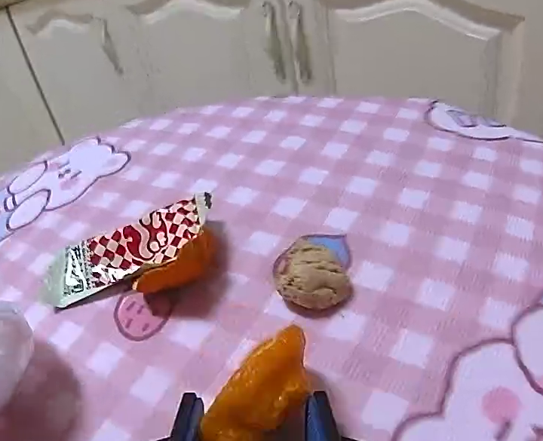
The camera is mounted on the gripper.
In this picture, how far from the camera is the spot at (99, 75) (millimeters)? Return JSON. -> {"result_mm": 989}
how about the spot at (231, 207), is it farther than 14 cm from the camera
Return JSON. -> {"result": true}
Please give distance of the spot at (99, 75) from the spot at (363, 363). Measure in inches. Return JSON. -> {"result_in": 40.2}
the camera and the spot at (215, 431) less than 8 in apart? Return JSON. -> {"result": true}
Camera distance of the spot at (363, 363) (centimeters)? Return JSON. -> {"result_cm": 13.9}
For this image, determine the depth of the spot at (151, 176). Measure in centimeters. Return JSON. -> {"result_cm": 24.4}
